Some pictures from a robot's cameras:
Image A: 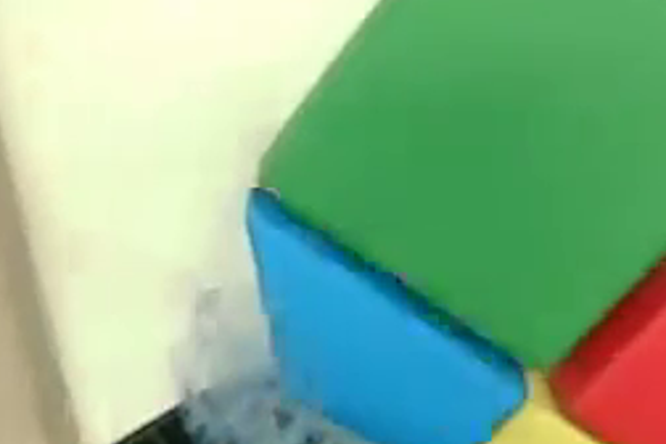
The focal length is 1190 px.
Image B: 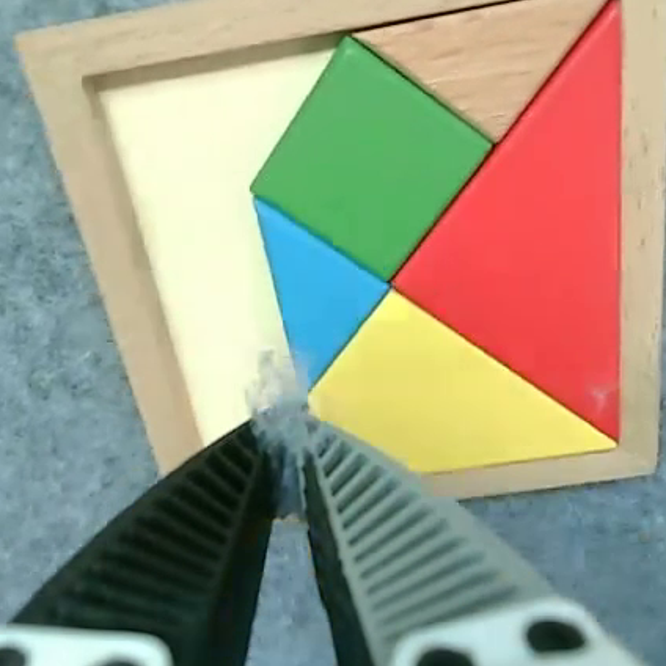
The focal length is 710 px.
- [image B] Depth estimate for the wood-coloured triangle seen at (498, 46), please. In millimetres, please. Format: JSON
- {"estimate_mm": 130}
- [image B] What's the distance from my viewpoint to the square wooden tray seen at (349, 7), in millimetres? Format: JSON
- {"estimate_mm": 128}
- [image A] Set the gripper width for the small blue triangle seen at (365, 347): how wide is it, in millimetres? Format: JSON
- {"estimate_mm": 15}
